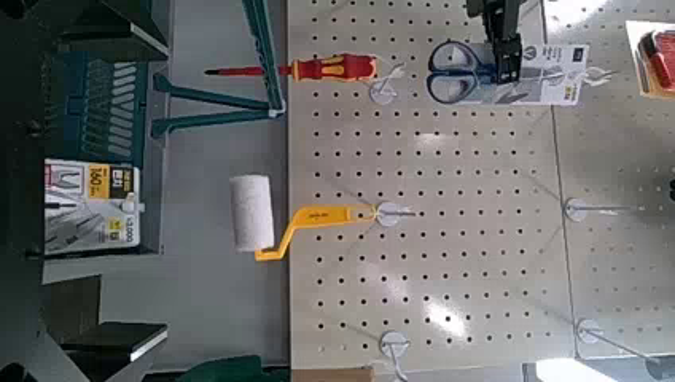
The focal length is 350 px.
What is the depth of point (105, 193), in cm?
28.6
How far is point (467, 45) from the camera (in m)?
0.42
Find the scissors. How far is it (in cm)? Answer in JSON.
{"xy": [460, 74], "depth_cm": 41.8}
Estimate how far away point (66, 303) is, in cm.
44.7
